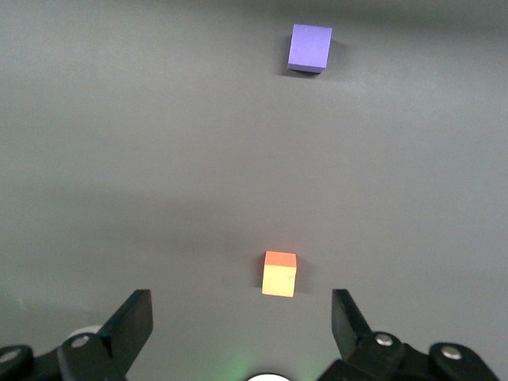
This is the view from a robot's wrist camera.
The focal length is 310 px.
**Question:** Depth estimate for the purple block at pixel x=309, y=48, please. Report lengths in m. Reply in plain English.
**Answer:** The camera sees the purple block at pixel x=309, y=48 at a depth of 0.498 m.

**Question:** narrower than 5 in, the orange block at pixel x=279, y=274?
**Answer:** yep

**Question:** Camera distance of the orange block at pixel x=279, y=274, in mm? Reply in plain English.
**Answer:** The distance from the camera to the orange block at pixel x=279, y=274 is 578 mm.

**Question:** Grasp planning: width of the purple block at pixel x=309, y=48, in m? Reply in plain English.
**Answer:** The estimated width of the purple block at pixel x=309, y=48 is 0.065 m.

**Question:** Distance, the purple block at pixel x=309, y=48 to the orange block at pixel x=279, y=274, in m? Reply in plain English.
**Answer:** The distance of the purple block at pixel x=309, y=48 from the orange block at pixel x=279, y=274 is about 0.400 m.

